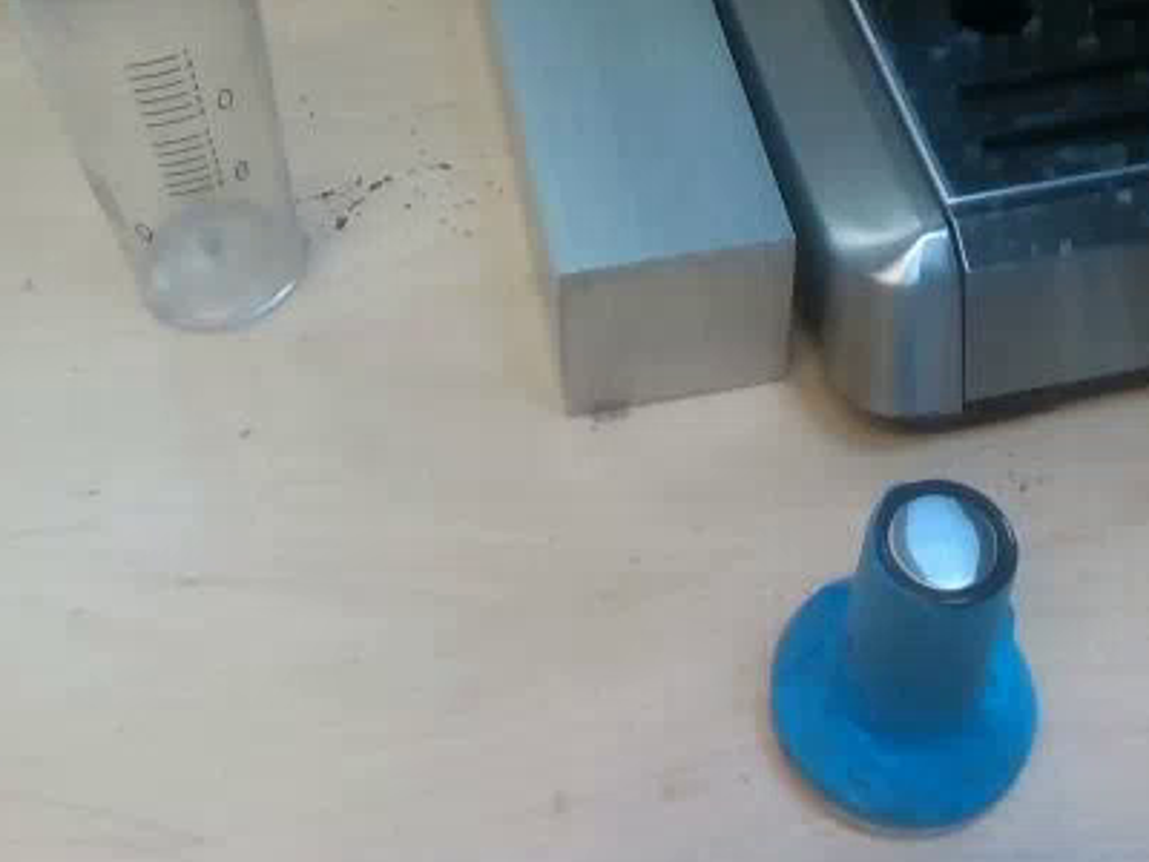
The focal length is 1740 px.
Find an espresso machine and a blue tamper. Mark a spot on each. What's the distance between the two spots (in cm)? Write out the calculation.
Espresso machine: at (1101, 90), depth ≈ 37.4 cm
Blue tamper: at (903, 668), depth ≈ 30.2 cm
Difference across the image ≈ 12.1 cm
Depth difference = 37.4 − 30.2 = 7.2 cm
Distance = √(difference across the image² + depth difference²) = √(12.1² + 7.2²) = 14.1 cm
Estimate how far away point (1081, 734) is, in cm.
34.0
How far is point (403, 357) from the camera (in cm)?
40.7
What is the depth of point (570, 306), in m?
0.36
